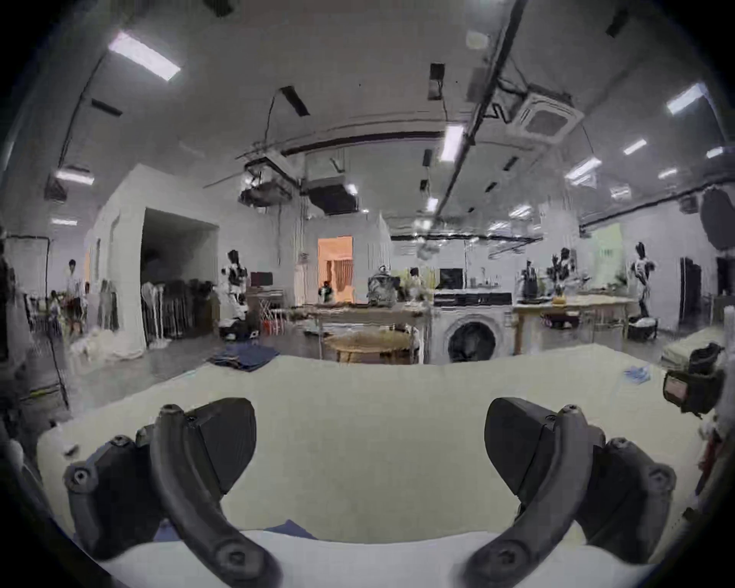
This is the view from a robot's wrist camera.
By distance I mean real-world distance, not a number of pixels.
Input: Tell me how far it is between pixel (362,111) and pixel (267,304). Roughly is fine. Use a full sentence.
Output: The vector from pixel (362,111) to pixel (267,304) has a length of 5.0 m.
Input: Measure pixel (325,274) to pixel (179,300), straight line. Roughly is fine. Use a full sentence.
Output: Measured in 3D, the distance from pixel (325,274) to pixel (179,300) is 4.3 m.
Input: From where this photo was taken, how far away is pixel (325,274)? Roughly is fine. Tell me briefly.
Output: The picture puts pixel (325,274) at a depth of 6.8 m.
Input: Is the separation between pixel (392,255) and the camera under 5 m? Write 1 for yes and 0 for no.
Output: 0
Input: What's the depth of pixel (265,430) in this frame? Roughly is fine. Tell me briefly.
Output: The picture puts pixel (265,430) at a depth of 0.4 m.
